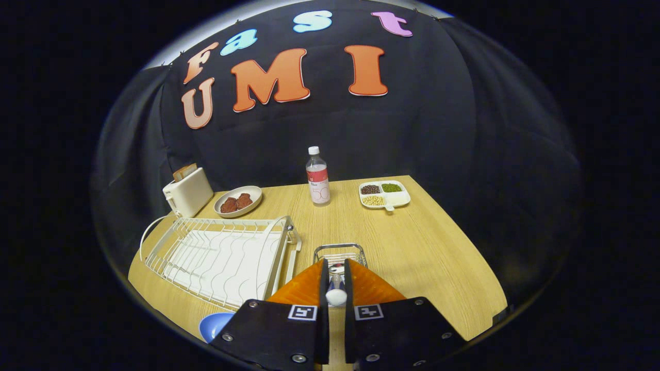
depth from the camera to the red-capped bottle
The camera can't see the red-capped bottle from here.
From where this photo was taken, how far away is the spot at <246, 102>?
It's about 51.7 centimeters away.
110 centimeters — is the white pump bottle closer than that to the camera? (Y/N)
I'd need a view that shows the white pump bottle, and this one doesn't.
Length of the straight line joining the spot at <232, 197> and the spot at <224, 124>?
Estimated: 37.6 centimeters.
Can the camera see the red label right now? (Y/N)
Y
